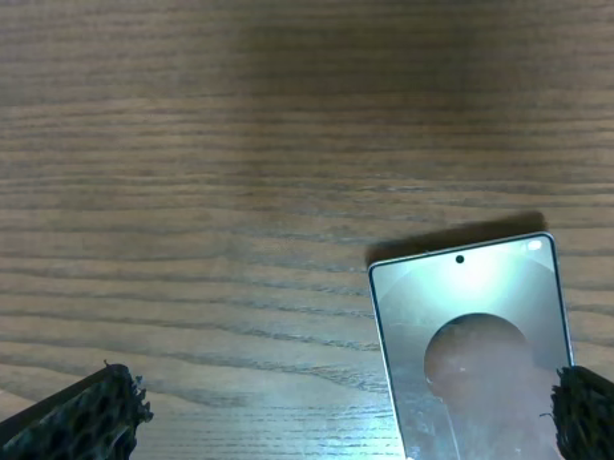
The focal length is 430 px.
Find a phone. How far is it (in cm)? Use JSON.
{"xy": [468, 305], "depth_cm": 17.8}
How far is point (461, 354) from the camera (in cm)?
18.4
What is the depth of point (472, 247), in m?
0.17
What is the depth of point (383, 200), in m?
0.18
